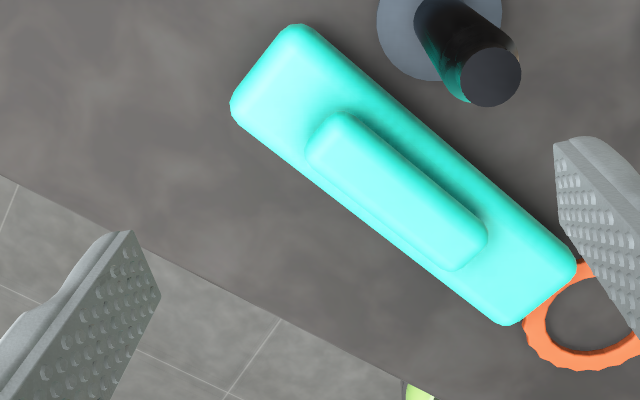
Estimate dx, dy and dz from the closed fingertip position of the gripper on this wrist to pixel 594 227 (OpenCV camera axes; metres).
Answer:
(0.049, -0.001, -0.031)

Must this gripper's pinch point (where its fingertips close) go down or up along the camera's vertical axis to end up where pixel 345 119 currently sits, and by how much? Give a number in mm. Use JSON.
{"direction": "up", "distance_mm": 38}

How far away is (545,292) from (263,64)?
169mm

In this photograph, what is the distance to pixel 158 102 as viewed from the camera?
27.0cm

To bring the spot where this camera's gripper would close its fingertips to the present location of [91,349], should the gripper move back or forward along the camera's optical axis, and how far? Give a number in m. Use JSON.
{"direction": "back", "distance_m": 0.026}

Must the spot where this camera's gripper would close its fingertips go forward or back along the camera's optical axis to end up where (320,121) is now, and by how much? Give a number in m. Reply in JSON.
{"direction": "forward", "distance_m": 0.099}

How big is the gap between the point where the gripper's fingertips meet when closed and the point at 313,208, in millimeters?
145

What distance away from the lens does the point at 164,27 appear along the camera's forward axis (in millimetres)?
255

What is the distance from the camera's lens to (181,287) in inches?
48.78

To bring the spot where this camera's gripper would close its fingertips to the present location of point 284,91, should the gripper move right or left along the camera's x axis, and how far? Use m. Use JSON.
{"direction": "left", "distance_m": 0.020}

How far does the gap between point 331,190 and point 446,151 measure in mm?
53

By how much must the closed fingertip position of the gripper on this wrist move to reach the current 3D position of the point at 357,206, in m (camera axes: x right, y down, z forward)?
(0.012, -0.004, 0.116)

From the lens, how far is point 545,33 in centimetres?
24.9

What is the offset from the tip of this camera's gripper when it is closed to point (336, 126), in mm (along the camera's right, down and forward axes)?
(1, -36, 83)

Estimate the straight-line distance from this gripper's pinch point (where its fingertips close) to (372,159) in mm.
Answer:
91

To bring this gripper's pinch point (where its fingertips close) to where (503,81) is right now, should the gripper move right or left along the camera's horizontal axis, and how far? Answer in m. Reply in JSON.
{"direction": "right", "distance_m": 0.043}

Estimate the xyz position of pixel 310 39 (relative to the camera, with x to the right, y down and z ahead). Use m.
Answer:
(-0.004, -0.065, 0.234)

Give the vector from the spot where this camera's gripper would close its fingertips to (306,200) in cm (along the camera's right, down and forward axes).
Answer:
(-1.2, -0.6, 14.3)

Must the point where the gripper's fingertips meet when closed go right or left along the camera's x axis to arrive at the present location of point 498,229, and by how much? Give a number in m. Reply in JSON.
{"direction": "right", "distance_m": 0.076}

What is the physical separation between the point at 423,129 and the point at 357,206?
45mm
